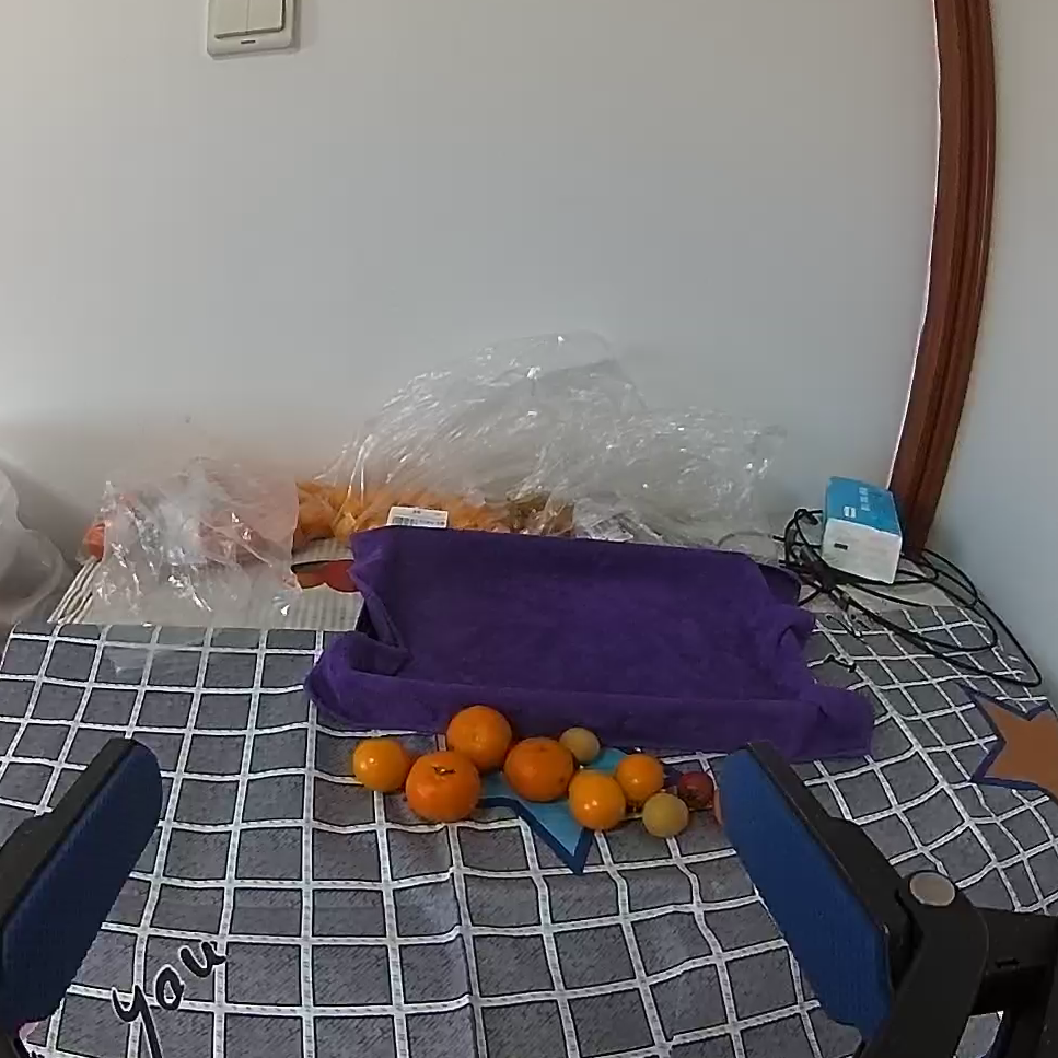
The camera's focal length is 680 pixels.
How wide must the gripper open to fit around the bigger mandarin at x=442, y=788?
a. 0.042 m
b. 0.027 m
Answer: a
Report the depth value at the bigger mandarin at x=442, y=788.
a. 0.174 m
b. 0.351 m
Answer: b
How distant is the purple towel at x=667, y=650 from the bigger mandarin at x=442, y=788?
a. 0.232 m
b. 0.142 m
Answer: a
